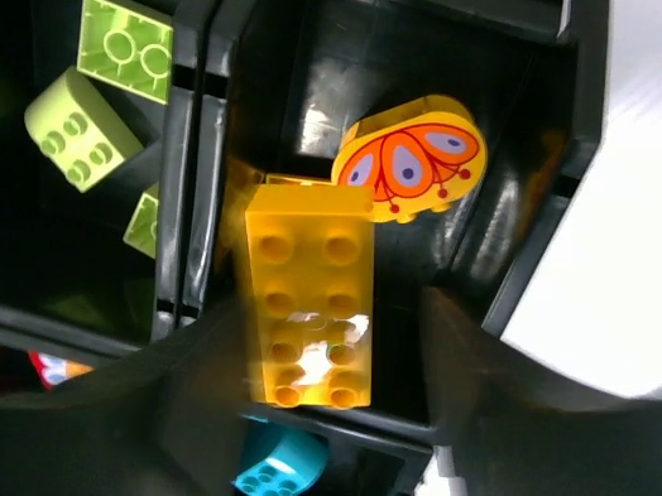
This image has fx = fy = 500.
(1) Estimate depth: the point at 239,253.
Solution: Looking through the camera, the point at 239,253 is about 8.4 inches away.
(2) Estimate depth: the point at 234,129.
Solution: Looking through the camera, the point at 234,129 is about 6.5 inches away.
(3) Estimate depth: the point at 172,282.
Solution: Looking through the camera, the point at 172,282 is about 7.5 inches away.
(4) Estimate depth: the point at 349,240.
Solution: Looking through the camera, the point at 349,240 is about 4.8 inches away.
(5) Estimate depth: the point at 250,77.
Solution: Looking through the camera, the point at 250,77 is about 6.5 inches away.
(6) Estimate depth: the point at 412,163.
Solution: Looking through the camera, the point at 412,163 is about 7.7 inches away.
